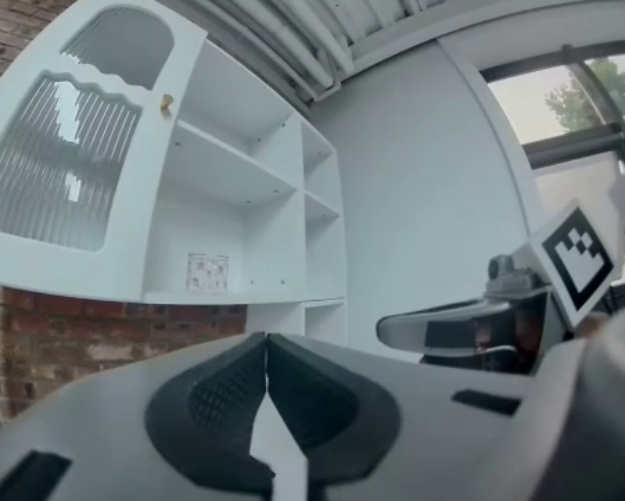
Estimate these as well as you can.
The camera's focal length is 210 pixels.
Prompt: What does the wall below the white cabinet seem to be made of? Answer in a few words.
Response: Reddish-brown bricks

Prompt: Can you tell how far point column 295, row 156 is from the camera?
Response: 648 millimeters

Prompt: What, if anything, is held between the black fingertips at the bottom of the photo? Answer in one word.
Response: Nothing

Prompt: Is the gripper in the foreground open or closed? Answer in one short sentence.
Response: The gripper is closed, with its fingertips together.

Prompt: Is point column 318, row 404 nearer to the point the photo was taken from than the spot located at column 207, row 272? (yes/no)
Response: yes

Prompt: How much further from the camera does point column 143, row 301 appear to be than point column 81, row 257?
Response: 76 millimeters

